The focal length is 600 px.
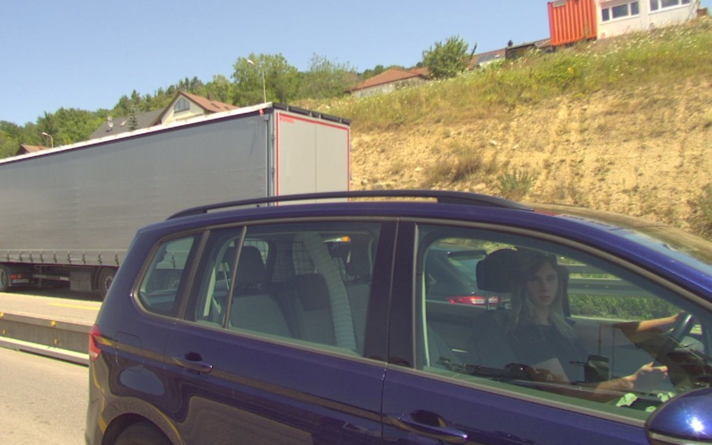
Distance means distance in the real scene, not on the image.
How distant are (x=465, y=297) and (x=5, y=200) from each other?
17.8 metres

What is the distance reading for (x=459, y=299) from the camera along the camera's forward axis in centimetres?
306

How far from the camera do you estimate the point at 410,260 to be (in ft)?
6.79

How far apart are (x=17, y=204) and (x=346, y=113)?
430 inches

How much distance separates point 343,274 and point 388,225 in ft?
3.02

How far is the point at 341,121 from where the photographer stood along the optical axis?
11.8m

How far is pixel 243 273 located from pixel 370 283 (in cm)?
128

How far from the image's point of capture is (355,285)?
3247 mm

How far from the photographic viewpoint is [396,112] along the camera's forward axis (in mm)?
27970

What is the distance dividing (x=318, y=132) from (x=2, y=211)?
11.6 meters

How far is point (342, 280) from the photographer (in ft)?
10.7

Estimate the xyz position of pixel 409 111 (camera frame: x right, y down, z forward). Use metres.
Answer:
(2.47, -5.05, 28.99)

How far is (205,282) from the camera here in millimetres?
3727

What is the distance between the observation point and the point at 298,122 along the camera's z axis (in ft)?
35.3

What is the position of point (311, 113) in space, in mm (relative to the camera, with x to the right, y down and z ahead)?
(-826, -1961, 11153)

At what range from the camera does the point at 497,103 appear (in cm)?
2573

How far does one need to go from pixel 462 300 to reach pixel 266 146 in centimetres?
856

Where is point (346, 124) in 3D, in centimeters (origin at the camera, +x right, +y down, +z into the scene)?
(-21, -188, 1200)
